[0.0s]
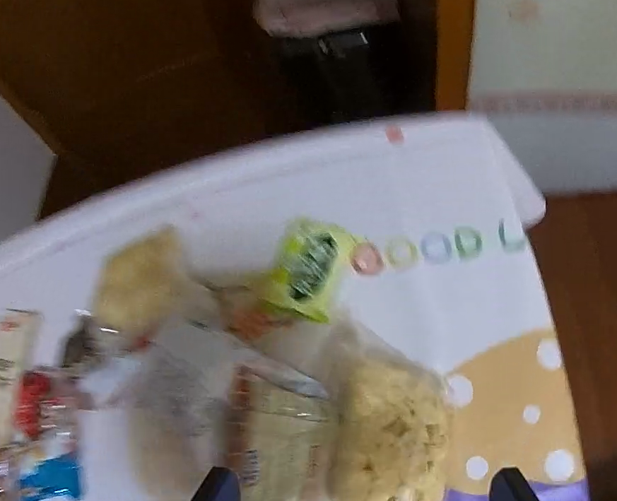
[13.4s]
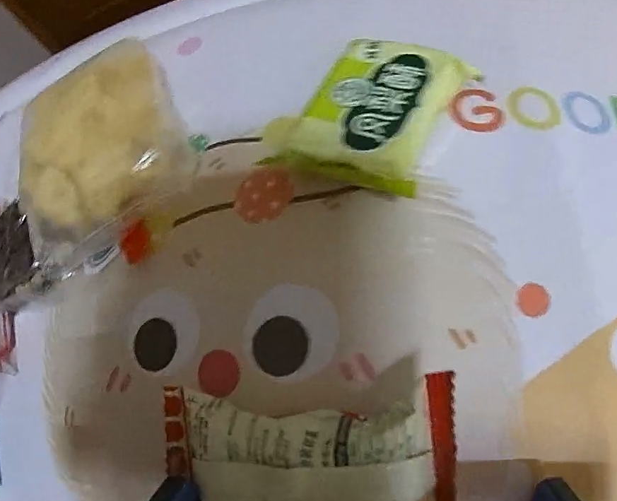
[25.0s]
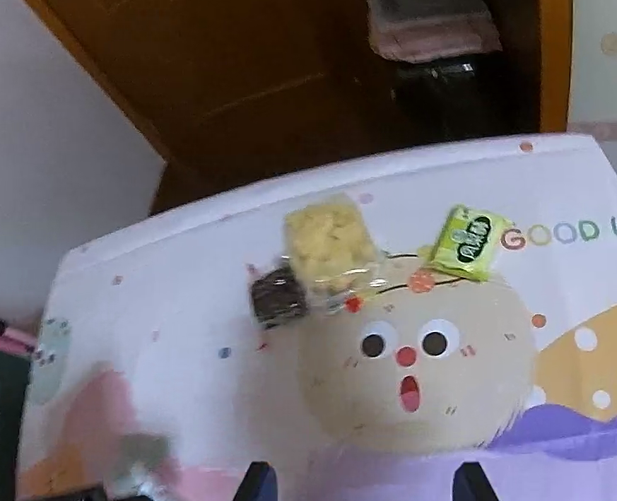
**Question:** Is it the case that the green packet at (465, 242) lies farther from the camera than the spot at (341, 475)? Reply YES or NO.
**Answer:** YES

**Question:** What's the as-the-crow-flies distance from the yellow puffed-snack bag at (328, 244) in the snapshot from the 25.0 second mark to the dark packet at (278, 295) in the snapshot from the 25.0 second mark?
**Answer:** My estimate is 5.5cm.

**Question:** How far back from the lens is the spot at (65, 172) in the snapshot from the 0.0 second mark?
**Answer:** Its depth is about 145.5cm.

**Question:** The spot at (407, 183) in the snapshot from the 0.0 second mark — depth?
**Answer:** Somewhere near 28.9cm.

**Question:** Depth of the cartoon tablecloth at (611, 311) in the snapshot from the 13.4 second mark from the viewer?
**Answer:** Roughly 10.7cm.

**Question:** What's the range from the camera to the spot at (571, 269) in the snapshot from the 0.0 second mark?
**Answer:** 90.4cm, roughly.

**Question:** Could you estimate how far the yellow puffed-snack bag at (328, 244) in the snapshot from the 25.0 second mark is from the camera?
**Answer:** That's 33.6cm.

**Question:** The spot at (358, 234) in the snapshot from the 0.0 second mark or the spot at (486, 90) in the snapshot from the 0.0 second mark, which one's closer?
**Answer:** The spot at (358, 234) in the snapshot from the 0.0 second mark is closer.

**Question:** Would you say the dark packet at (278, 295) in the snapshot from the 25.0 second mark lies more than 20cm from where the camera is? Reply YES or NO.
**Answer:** YES

